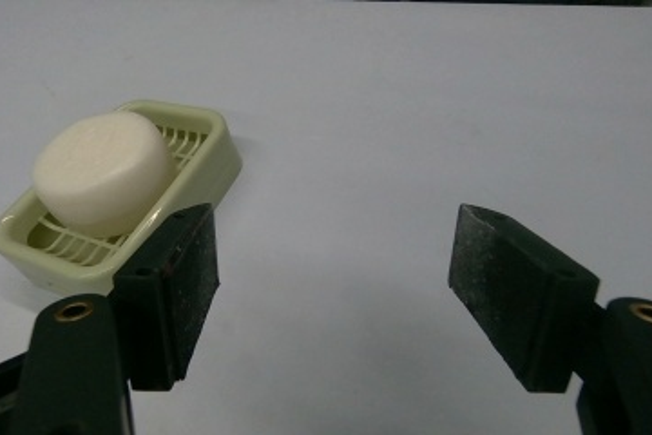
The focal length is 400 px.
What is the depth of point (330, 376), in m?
0.16
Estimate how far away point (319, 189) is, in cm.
22.7
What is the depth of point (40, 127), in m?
0.30
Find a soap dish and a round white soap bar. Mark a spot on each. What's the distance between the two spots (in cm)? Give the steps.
Soap dish: at (47, 263), depth ≈ 17.6 cm
Round white soap bar: at (104, 171), depth ≈ 18.3 cm
Difference across the image ≈ 4.8 cm
Depth difference = 18.3 − 17.6 = 0.7 cm
Straight-line distance = √(difference across the image² + depth difference²) = √(4.8² + 0.7²) = 4.9 cm
